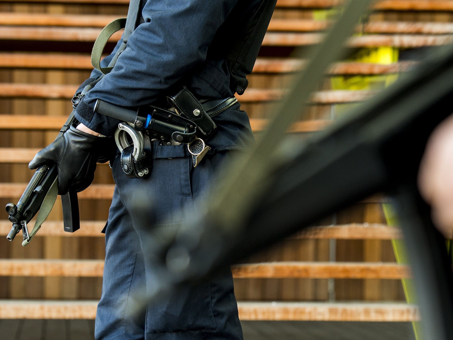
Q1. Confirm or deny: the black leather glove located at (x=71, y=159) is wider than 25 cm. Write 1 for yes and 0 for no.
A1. 0

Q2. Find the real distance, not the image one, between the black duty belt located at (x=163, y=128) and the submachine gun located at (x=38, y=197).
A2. About 36 cm

